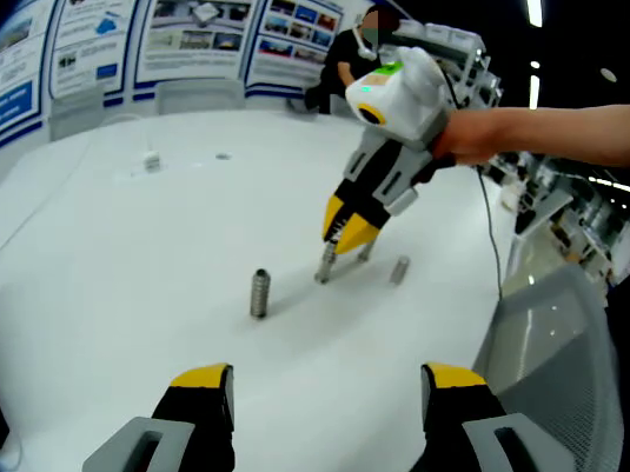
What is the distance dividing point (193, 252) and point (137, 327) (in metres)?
0.118

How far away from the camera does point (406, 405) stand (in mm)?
179

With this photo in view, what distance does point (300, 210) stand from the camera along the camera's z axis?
1.330ft

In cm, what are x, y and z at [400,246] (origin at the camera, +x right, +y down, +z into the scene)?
(14.0, 1.6, 39.1)

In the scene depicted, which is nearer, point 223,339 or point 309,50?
point 223,339

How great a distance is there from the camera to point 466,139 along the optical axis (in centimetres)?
19.0

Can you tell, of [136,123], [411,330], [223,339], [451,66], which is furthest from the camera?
[451,66]

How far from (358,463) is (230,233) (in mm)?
297

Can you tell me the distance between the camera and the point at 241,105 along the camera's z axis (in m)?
1.057

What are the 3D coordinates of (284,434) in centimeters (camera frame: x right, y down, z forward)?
(-2.5, 14.9, 14.3)

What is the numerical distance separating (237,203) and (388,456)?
1.250 feet

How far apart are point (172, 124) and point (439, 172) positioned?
1.063 meters

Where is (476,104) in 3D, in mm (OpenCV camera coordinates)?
(2065, -1763, 2425)

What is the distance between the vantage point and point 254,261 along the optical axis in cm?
28.8

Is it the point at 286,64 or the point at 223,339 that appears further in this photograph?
the point at 286,64

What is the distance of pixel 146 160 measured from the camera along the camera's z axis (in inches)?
14.74

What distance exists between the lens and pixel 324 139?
33.25 inches

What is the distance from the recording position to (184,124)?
28.41 inches

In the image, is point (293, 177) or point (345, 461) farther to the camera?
point (293, 177)

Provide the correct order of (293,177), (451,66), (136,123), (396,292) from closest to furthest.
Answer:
(396,292) < (293,177) < (136,123) < (451,66)

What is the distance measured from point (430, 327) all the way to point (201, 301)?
0.258 meters

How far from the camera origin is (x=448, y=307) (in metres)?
0.297

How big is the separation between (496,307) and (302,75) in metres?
2.701
